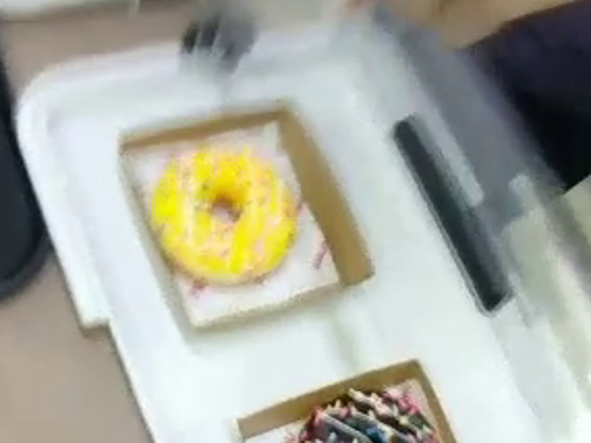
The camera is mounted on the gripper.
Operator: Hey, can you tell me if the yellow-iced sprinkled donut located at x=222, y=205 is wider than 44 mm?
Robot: Yep.
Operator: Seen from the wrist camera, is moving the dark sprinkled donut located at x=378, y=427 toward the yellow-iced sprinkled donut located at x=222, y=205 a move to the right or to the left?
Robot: Left.
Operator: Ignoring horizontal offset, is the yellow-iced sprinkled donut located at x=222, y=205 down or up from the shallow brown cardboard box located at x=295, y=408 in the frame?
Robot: Up.
